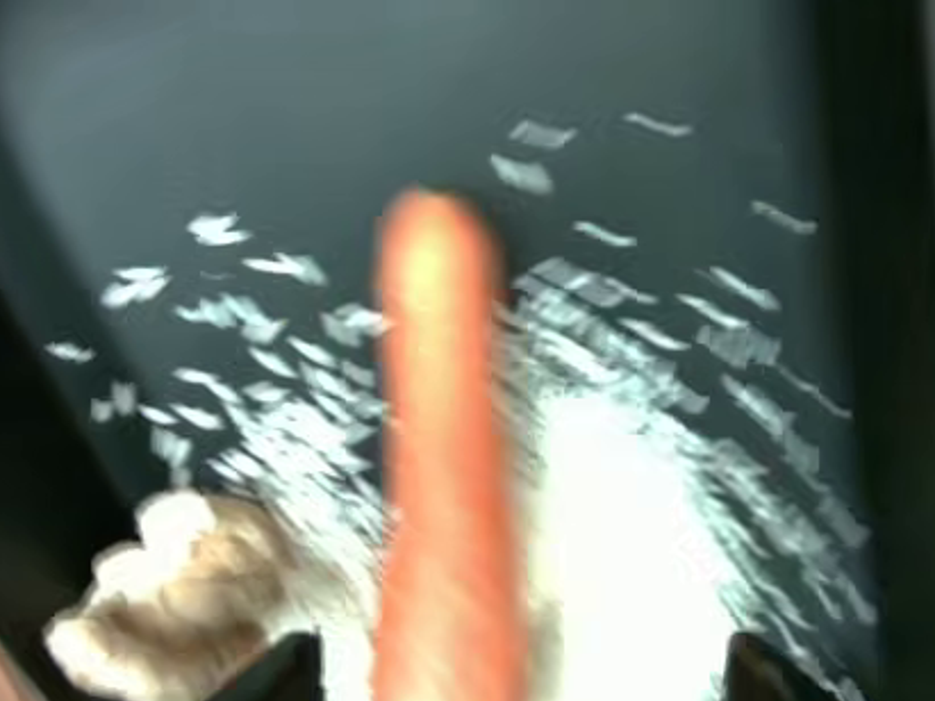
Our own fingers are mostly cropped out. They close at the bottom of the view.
What's the remaining forward stroke to the carrot in centimeters? Format: JSON Answer: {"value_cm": 4.5}
Q: Based on the wrist camera image, which vertical direction must the end effector shift to point directly at the carrot? Format: JSON Answer: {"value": "down"}
